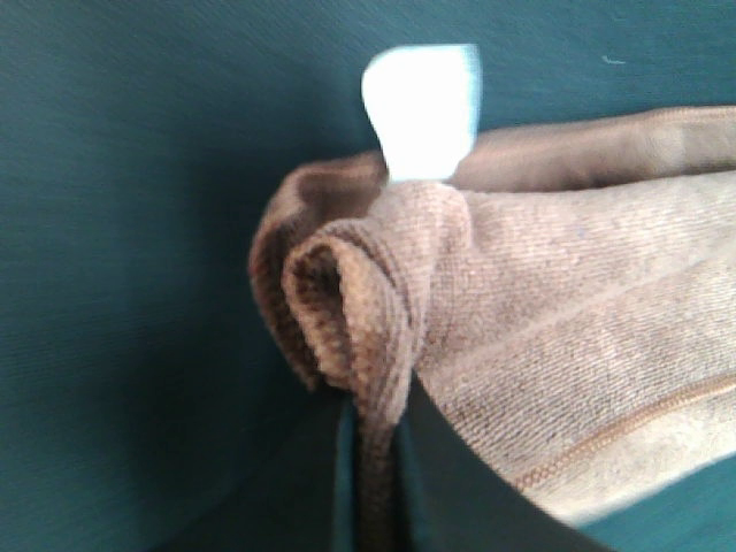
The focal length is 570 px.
What's the camera depth reading for the spot at x=628, y=529 (mm)?
214 millimetres

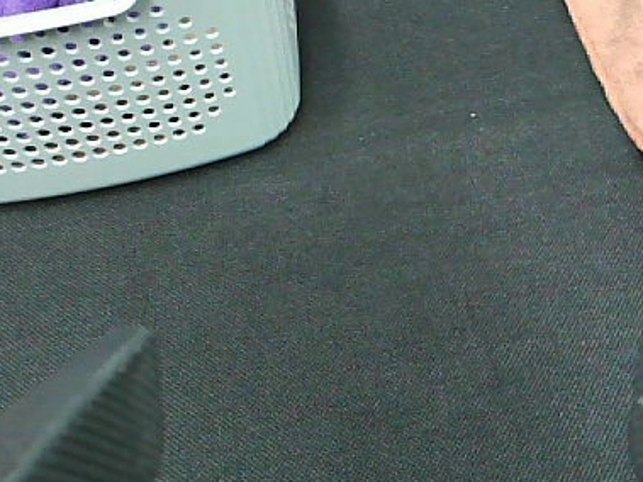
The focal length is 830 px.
What's the camera depth reading for the spot at x=302, y=34 (mm)?
531 millimetres

